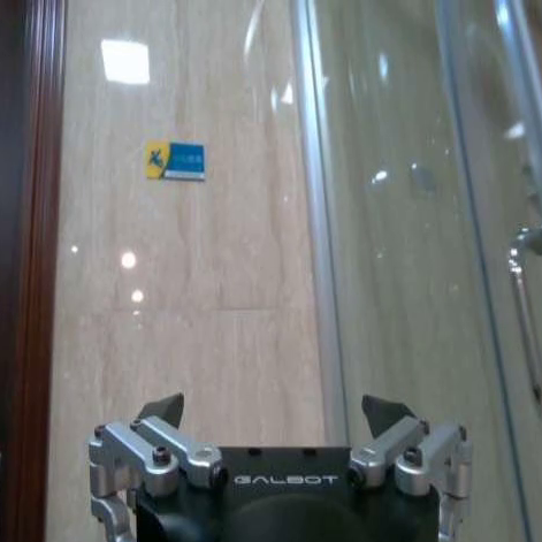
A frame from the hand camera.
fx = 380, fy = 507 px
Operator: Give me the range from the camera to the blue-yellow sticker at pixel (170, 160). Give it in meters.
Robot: about 0.749 m
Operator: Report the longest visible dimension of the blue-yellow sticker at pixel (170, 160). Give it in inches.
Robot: about 4.5 in
